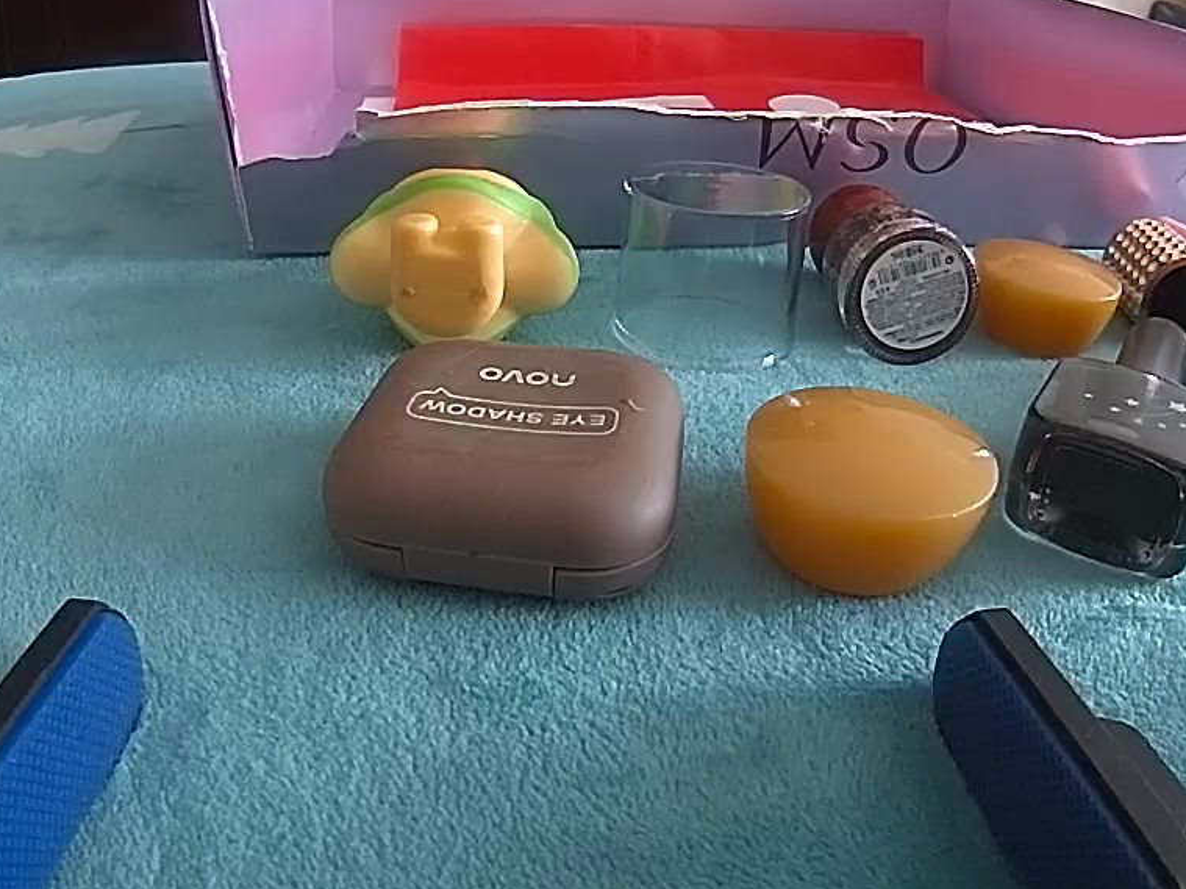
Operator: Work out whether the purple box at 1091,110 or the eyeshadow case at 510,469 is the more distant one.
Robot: the purple box
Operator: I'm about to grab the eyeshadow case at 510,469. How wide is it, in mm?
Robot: 46 millimeters
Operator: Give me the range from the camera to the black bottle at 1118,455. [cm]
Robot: 12.2 centimeters
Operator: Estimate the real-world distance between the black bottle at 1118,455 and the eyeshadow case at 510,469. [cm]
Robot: 8.9 centimeters
